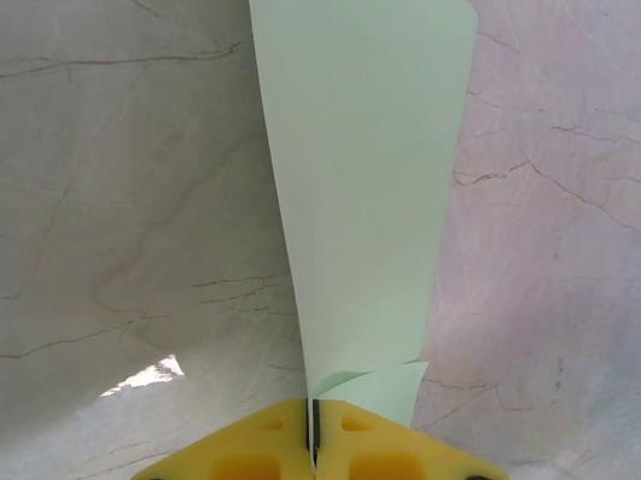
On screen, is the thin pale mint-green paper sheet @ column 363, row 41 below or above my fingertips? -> Above.
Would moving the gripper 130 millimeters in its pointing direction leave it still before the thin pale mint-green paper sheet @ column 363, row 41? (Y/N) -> N.
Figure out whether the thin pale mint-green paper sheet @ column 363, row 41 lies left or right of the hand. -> Right.
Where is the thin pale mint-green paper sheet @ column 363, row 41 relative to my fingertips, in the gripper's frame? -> Right: 13 millimeters, up: 67 millimeters and forward: 60 millimeters.
